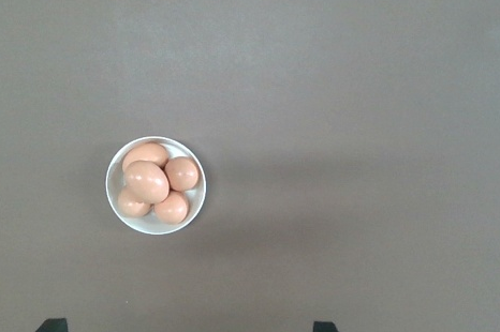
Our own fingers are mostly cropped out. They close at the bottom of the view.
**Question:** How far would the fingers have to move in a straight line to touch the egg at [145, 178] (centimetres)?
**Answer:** Approximately 32.6 centimetres.

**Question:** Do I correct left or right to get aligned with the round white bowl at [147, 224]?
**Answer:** My answer: left.

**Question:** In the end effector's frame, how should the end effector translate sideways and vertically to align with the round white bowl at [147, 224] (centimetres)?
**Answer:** You'd move 7.8 centimetres to the left and 3.4 centimetres down.

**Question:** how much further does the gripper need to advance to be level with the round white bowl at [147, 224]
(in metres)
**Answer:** Close to 0.342 metres.

